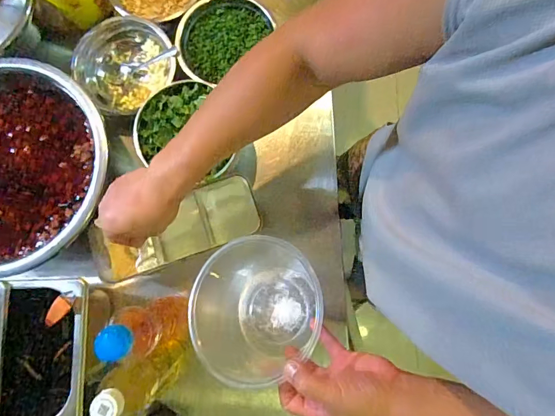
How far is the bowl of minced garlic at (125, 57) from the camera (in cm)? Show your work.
Endpoints: (87, 93), (162, 29)
Physical size: about 15.9 cm
Size in the image = sqrt((162 - 87)^2 + (93 - 29)^2) = 99 px
Focal length: about 410 px
Distance from the camera = focal length * physical size / size in the image = 410 * 15.9 / 99 = 65.8 cm
